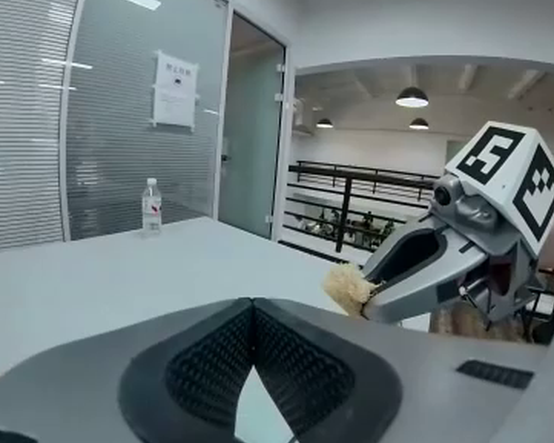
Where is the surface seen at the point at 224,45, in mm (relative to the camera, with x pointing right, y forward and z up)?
(-384, 1445, 1366)

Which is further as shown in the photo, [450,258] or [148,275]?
[148,275]

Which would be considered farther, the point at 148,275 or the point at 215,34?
the point at 215,34

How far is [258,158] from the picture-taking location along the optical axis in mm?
2368

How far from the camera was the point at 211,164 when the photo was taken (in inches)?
64.27

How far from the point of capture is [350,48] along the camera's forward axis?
6.258 ft

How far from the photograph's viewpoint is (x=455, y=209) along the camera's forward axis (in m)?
0.178

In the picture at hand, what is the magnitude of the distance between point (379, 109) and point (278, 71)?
1.707 metres

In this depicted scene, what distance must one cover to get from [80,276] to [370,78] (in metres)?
3.385

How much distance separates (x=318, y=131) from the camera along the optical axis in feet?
11.454

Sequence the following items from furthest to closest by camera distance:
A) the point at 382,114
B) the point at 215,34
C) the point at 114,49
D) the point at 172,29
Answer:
1. the point at 382,114
2. the point at 215,34
3. the point at 172,29
4. the point at 114,49

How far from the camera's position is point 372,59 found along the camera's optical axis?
182.6cm

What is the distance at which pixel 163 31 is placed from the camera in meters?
1.032

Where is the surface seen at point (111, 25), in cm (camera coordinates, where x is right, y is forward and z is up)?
(-88.0, 77.8, 103.7)

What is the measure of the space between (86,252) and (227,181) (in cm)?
186.7

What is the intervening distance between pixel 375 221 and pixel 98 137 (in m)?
2.507

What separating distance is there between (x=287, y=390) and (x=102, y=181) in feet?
4.451

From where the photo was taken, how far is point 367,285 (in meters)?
0.185

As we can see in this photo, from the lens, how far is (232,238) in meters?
0.846

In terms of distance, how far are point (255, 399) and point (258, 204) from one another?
2.256 metres

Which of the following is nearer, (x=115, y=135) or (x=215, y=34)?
(x=115, y=135)

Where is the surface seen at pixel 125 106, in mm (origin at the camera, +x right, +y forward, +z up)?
(-839, 1013, 622)

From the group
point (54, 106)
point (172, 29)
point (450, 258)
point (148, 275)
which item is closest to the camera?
point (450, 258)
